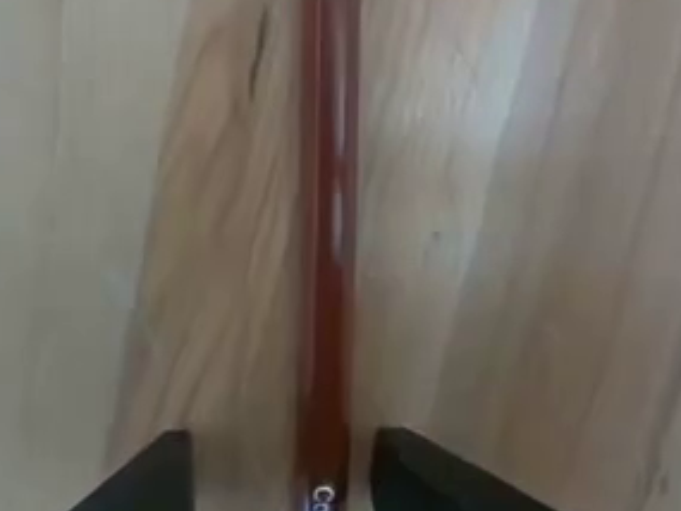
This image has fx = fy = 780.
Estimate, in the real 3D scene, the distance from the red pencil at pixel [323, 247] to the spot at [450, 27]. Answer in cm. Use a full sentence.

The distance separating the red pencil at pixel [323, 247] and the spot at [450, 27] is roughly 3.0 cm.

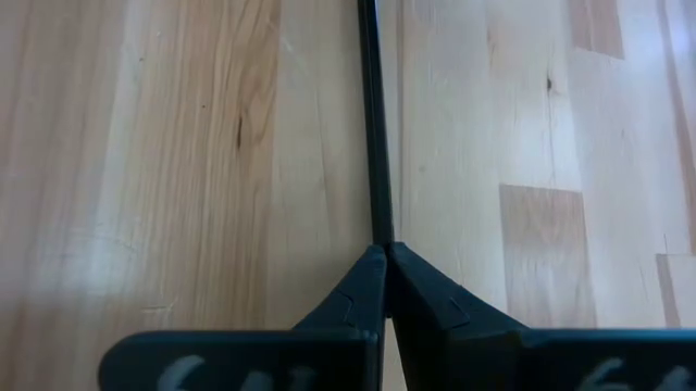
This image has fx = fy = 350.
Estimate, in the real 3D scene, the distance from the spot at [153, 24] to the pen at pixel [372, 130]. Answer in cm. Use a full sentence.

The distance separating the spot at [153, 24] and the pen at pixel [372, 130] is roughly 6.1 cm.

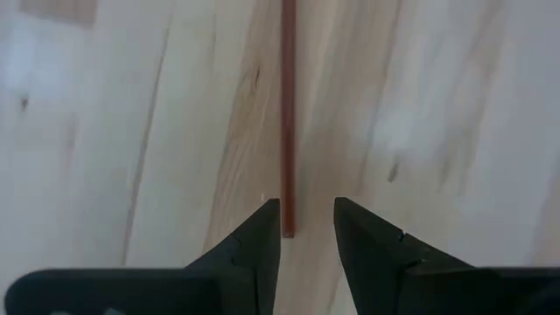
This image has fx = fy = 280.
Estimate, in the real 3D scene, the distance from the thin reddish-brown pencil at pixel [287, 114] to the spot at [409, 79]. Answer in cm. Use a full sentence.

The distance separating the thin reddish-brown pencil at pixel [287, 114] and the spot at [409, 79] is roughly 6.8 cm.

